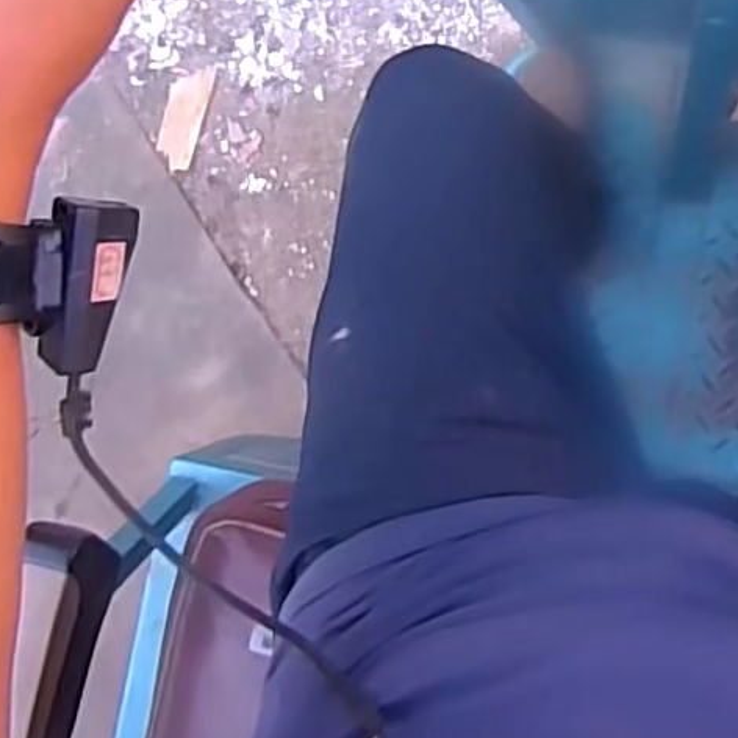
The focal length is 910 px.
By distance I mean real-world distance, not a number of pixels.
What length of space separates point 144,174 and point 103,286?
0.985 metres

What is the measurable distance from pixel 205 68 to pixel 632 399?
79.0 centimetres

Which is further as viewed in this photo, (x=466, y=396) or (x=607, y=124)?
(x=607, y=124)

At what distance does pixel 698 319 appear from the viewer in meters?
0.909

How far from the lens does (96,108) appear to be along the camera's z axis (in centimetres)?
133.5

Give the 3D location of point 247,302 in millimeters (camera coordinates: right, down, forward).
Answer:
(-164, -102, 1314)

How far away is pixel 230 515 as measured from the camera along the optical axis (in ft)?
2.139

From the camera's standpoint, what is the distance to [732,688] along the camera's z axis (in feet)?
0.955

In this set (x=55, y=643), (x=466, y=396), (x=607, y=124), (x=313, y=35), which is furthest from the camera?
(x=313, y=35)

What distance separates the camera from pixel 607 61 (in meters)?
0.844

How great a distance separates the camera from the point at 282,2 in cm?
126.5

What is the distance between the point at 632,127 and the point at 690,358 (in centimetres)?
24.5

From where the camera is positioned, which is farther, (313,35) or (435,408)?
(313,35)

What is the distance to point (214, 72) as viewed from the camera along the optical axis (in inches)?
51.18

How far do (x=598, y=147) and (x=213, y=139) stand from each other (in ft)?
2.092

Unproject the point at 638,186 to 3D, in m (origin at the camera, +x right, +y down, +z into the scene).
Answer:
(0.277, -0.187, 0.890)

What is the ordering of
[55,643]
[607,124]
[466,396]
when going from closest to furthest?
[466,396] < [55,643] < [607,124]

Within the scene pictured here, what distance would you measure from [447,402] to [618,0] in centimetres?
53.6

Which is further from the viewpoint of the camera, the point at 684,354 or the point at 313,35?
the point at 313,35

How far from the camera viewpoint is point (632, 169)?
88.5 centimetres

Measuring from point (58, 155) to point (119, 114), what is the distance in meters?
0.100

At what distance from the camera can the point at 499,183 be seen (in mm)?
500

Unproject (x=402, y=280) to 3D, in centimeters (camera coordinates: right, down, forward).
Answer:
(1.9, -4.9, 49.0)
